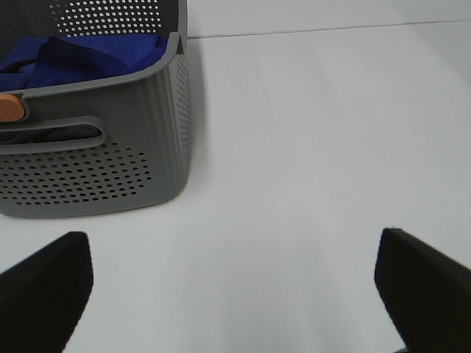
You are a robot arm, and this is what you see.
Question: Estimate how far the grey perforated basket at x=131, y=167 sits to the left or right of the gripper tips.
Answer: 102 mm to the left

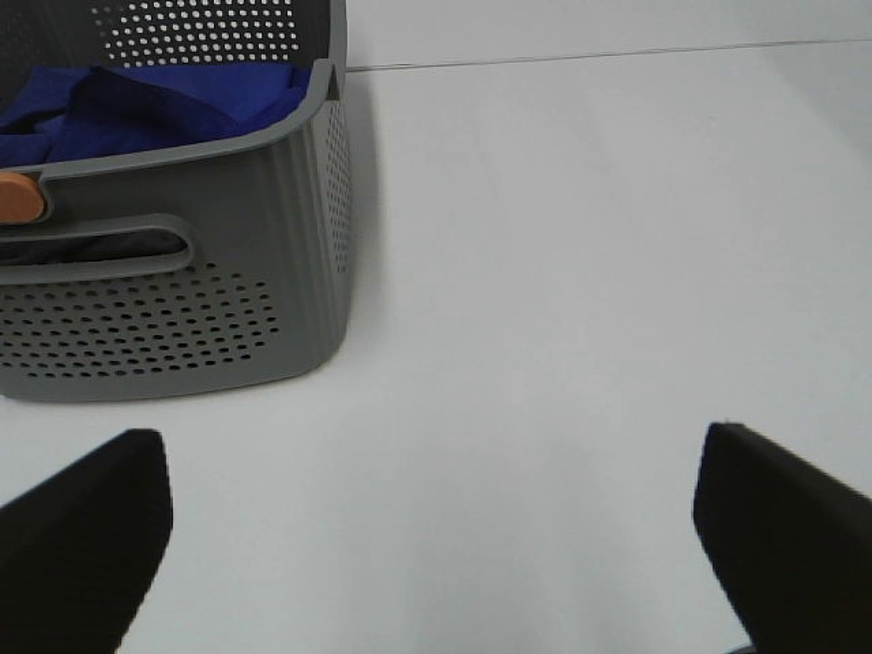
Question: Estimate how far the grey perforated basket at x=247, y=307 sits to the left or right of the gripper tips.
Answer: 99 mm to the left

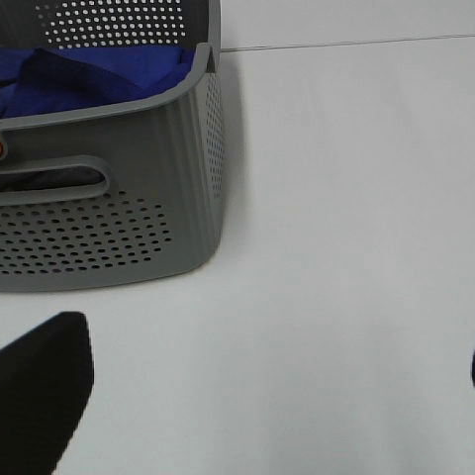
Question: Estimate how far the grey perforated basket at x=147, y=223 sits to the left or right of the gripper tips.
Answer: 99 mm to the left

